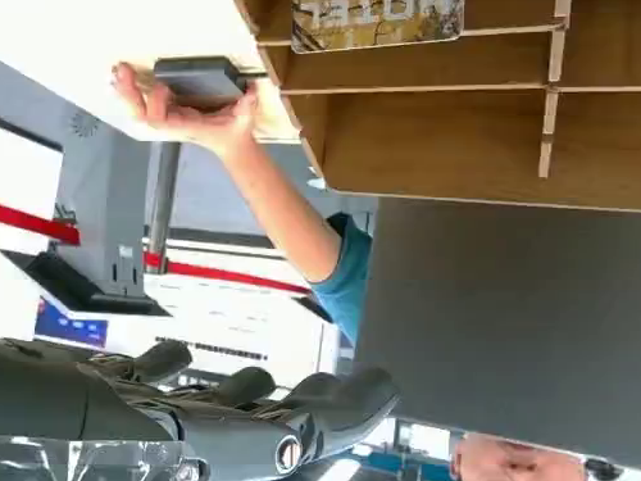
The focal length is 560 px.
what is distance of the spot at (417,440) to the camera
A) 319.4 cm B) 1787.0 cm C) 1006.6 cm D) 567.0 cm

D) 567.0 cm

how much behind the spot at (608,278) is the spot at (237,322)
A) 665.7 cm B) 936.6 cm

A) 665.7 cm

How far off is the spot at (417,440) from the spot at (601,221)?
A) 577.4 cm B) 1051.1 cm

A) 577.4 cm

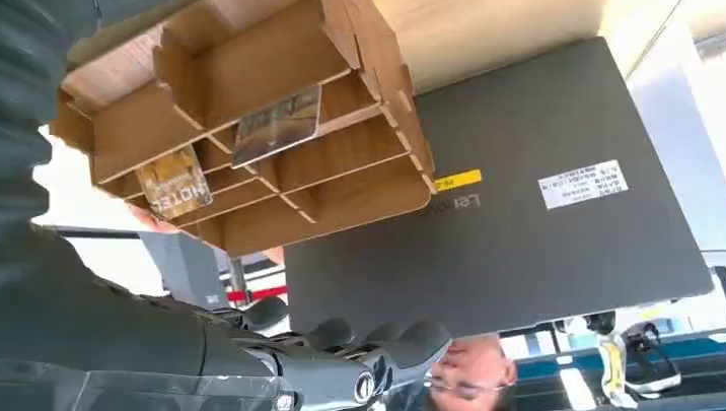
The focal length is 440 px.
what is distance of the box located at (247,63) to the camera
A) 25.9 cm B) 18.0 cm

A) 25.9 cm

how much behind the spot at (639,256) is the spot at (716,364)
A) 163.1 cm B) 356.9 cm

B) 356.9 cm

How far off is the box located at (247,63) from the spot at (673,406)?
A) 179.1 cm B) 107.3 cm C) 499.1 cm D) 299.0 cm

C) 499.1 cm

